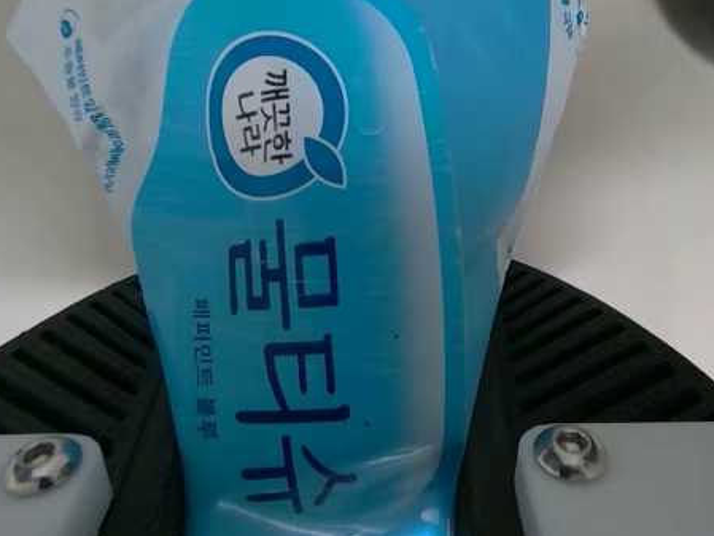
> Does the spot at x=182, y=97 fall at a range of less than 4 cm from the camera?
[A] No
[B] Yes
A
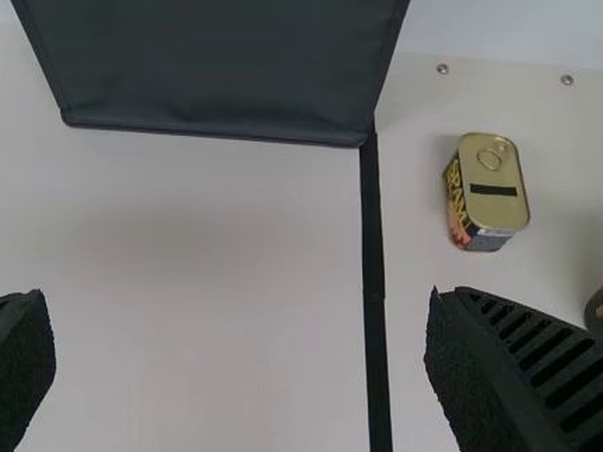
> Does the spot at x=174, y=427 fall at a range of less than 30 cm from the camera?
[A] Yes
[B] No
B
